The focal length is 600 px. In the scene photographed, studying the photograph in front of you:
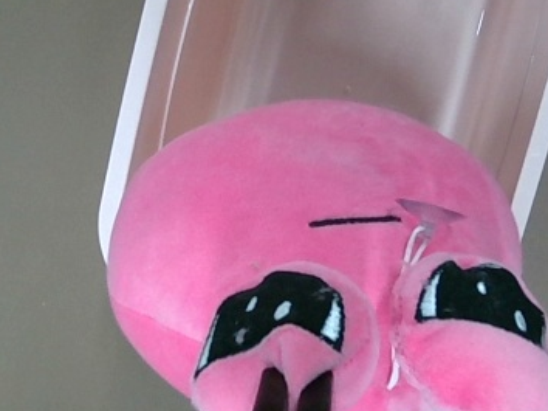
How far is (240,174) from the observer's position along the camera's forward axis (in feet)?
0.710

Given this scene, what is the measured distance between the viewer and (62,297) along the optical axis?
51.0cm

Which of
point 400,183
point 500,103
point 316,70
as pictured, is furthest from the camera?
point 316,70

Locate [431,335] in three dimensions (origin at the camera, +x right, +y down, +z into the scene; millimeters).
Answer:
(43, 36, 163)

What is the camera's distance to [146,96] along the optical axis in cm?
34.4

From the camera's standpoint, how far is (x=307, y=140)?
0.718ft

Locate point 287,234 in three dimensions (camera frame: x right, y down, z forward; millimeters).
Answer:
(5, 9, 197)

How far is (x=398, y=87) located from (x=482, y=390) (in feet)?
1.108

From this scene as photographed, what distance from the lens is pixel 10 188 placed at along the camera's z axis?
505mm

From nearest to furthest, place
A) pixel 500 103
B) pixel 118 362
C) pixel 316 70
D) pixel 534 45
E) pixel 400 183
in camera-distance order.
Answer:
pixel 400 183, pixel 534 45, pixel 500 103, pixel 316 70, pixel 118 362

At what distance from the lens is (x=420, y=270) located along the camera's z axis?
6.86 inches

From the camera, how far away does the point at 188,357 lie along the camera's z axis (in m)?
0.200

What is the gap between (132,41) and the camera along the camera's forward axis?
47.8 centimetres

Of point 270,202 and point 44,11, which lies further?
point 44,11

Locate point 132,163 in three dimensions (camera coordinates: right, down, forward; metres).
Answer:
(-0.080, -0.024, 0.354)

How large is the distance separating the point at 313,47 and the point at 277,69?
0.107ft

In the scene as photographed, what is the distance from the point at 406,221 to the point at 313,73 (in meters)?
0.295

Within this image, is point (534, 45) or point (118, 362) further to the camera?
point (118, 362)

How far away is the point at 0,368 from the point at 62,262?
0.345ft

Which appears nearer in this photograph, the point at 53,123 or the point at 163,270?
the point at 163,270

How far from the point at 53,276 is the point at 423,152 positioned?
387 mm

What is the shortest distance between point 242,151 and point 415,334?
0.095 metres

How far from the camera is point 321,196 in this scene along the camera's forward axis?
0.660ft
